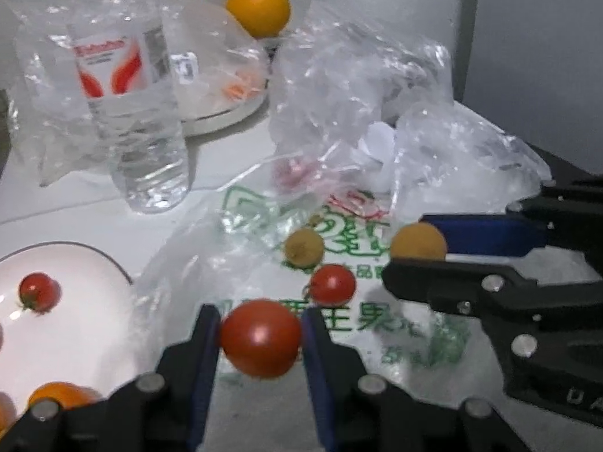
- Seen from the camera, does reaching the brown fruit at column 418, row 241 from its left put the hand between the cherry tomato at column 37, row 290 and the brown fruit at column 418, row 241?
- yes
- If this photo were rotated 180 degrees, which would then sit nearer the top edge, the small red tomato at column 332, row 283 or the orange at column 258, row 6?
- the small red tomato
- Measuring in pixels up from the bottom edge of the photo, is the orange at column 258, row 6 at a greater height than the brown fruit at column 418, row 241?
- yes
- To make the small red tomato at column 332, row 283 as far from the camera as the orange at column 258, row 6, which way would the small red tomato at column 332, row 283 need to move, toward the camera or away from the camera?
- away from the camera
